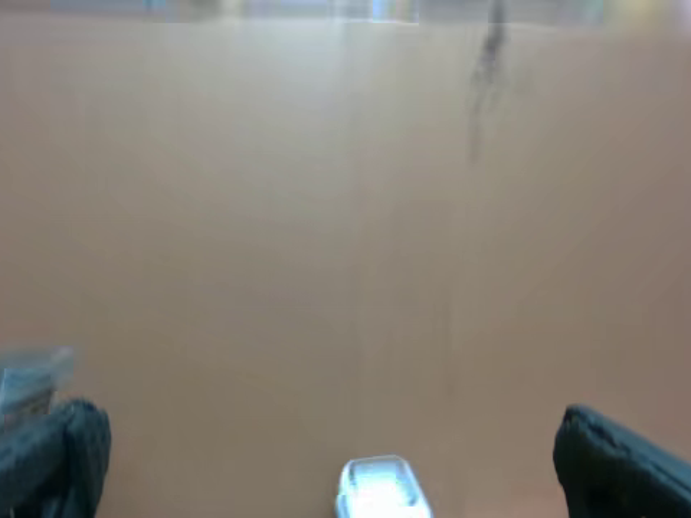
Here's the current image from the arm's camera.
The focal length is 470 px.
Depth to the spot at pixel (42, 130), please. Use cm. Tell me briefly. Roughly 60.8 centimetres from the viewpoint.
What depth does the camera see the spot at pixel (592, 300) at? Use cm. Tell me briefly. Roughly 74.4 centimetres.
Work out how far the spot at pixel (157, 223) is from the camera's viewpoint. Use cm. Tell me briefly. Looks like 62.7 centimetres.
